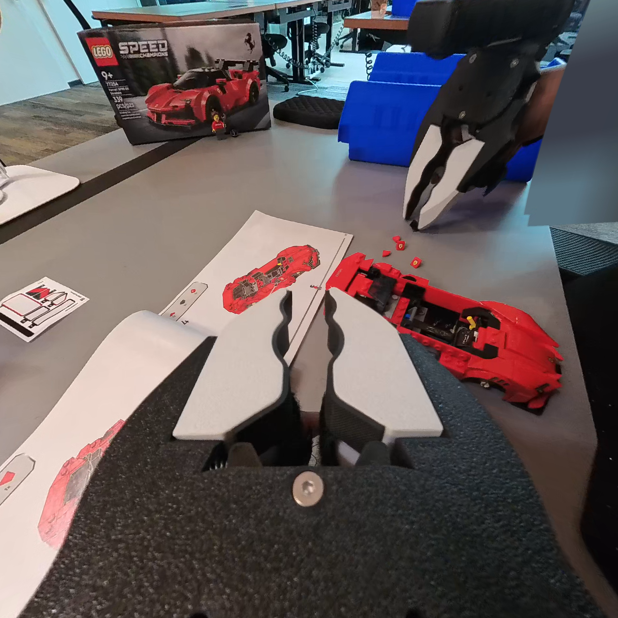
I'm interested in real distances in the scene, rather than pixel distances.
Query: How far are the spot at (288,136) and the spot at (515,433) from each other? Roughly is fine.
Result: 55 cm
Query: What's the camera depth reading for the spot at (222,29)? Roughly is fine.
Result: 40 cm
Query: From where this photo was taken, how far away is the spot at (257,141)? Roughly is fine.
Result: 48 cm
